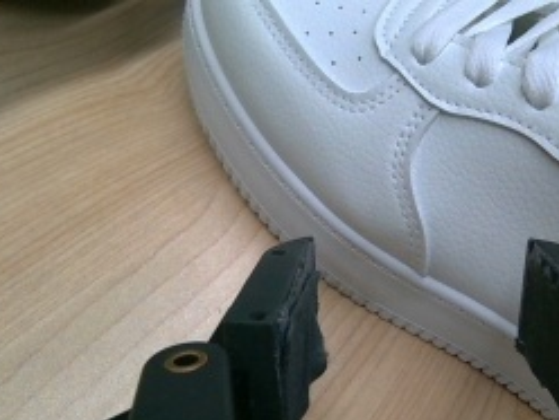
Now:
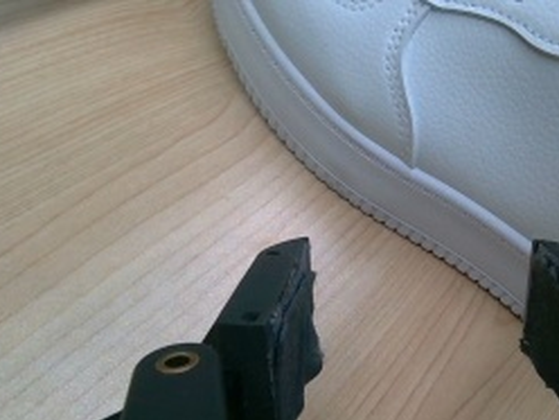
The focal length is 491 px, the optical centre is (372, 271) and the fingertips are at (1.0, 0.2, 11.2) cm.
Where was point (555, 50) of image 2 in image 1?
out of view
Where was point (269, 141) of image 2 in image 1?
[261, 235]
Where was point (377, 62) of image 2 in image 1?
[382, 169]
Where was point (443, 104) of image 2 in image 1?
[457, 214]
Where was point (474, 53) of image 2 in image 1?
[490, 162]
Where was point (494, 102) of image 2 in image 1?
[515, 215]
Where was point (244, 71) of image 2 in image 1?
[229, 163]
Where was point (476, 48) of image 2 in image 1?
[493, 158]
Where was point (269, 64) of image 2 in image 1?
[258, 161]
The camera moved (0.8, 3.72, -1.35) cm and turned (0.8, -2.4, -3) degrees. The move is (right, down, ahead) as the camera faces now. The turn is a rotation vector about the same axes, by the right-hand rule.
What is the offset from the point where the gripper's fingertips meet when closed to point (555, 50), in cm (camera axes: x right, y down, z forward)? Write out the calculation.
Match in image 1: out of view, so can't triangulate
Estimated depth: about 12.6 cm
Right of the camera = (x - centre x) * depth / focal length = (555 - 372) * 12.6 / 491 = 4.7 cm
Down from the camera = (y - centre y) * depth / focal length = (50 - 271) * 12.6 / 491 = -5.7 cm
From the fingertips = (right, down, depth) - fingertips = (4.7, -5.7, 12.6) - (1.0, 0.2, 11.2) = (3.7, -5.9, 1.4) cm
Between the fingers? no
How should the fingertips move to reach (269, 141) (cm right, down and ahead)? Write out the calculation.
Match in image 1: (261, 235)
Lens distortion: small
Corrected for the turn = (261, 235) rotated by (-0.8, 2.4, 3) degrees = (284, 237)
Disparity in y = 237 - 141 = 96 px
Pixels from centre = 237 - 271 = -34 px
Depth = (focal length * move down - pixels from centre * move ahead) / disparity = (491 * 3.72 - (-34) * (-1.35)) / 96 = (1826.52 - 45.9) / 96 = 1780.62 / 96 = 18.5 cm
Right of the camera = (x - centre x) * depth / focal length = (269 - 372) * 18.5 / 491 = -3.9 cm
Down from the camera = (y - centre y) * depth / focal length = (141 - 271) * 18.5 / 491 = -4.9 cm
From the fingertips = (right, down, depth) - fingertips = (-3.9, -4.9, 18.5) - (1.0, 0.2, 11.2) = (-4.9, -5.1, 7.3) cm
Between the fingers? no
